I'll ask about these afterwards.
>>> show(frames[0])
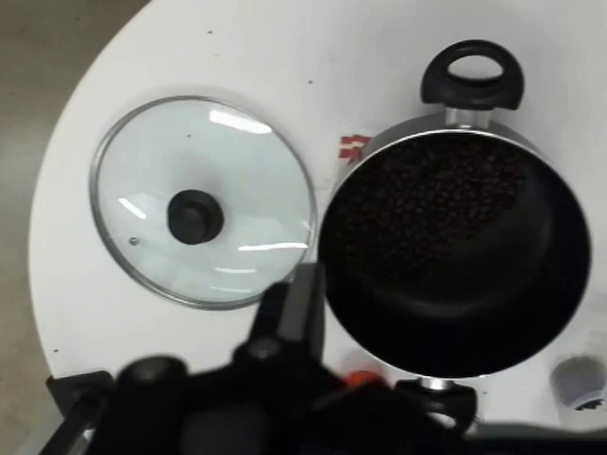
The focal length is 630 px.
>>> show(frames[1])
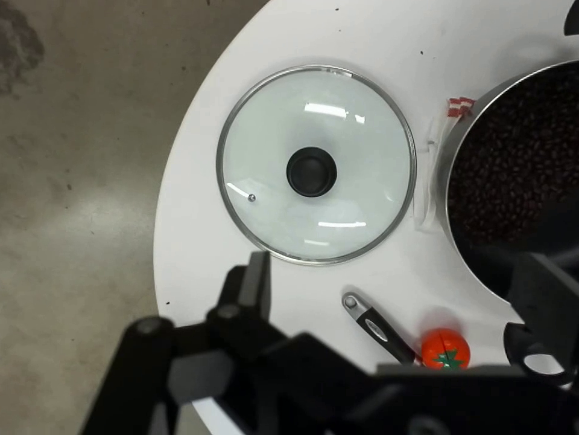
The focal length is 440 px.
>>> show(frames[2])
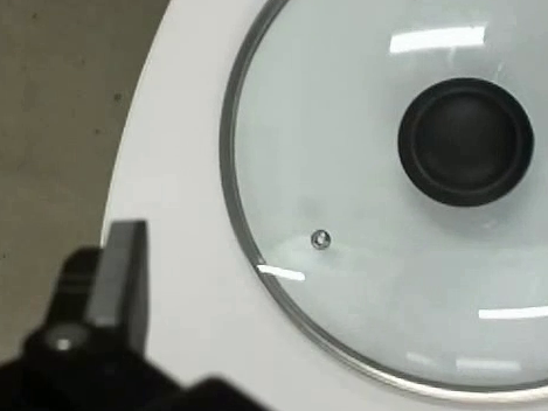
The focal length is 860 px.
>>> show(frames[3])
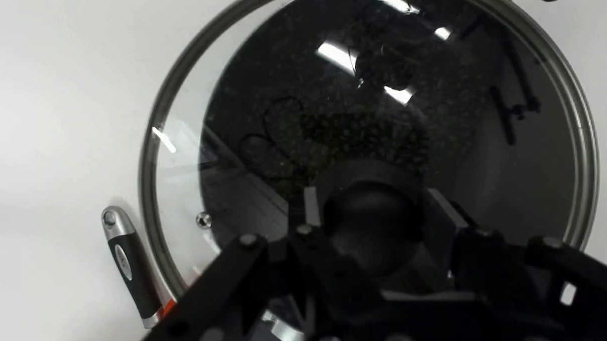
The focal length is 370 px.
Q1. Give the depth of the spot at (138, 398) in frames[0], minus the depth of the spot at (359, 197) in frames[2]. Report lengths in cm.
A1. -34.4 cm

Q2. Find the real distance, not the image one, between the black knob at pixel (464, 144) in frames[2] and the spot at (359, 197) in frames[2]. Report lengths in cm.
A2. approx. 7.8 cm

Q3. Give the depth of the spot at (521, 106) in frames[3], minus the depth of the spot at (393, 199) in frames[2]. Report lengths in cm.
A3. -22.1 cm

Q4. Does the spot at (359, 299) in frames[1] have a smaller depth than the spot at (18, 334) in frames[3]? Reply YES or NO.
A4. NO

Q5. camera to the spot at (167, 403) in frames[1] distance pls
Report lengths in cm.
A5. approx. 9.4 cm

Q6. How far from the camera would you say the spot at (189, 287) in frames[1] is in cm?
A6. approx. 63.0 cm

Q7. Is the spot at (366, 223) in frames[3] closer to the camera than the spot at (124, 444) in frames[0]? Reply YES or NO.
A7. NO

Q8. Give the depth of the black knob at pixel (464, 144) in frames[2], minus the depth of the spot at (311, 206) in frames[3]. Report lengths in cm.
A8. 24.1 cm

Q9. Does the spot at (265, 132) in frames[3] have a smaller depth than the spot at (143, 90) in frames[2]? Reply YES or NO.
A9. YES

